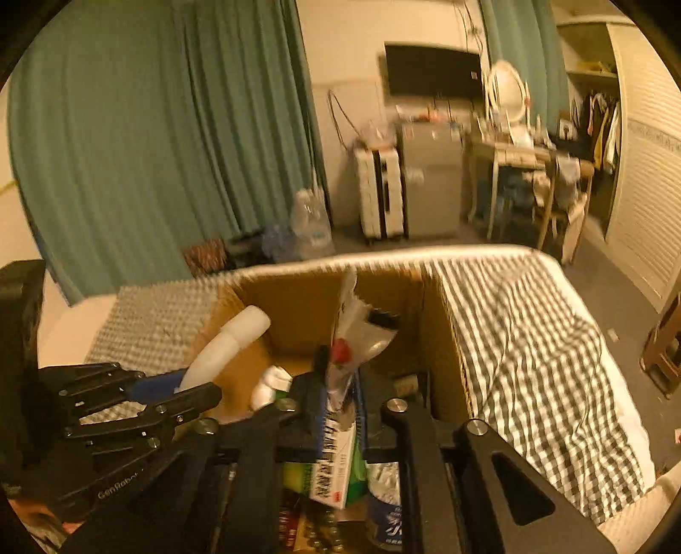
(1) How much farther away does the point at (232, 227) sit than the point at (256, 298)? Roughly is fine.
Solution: 6ft
